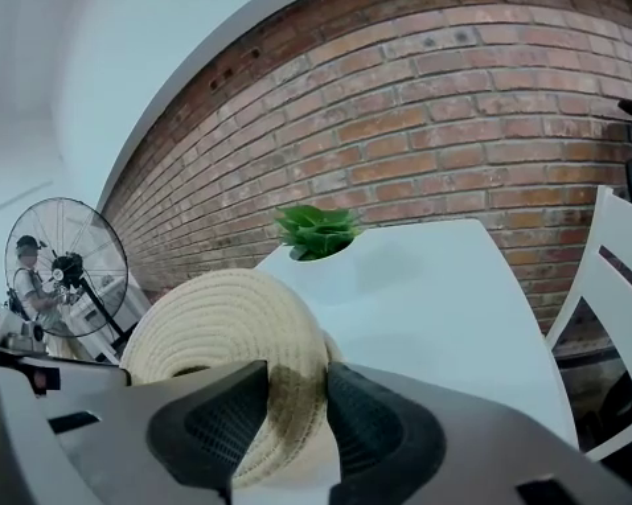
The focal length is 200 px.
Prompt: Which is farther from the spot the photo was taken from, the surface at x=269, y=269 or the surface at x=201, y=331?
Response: The surface at x=269, y=269.

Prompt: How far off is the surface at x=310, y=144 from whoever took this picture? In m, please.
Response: Around 0.553 metres.

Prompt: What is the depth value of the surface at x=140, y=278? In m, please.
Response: Around 1.727 metres.

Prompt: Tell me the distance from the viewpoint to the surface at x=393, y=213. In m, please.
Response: Around 0.560 metres.

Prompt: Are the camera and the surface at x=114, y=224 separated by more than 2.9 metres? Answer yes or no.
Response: No.

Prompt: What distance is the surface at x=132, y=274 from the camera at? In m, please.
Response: Around 1.819 metres.

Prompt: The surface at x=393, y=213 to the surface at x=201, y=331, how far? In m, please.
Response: Around 0.556 metres.

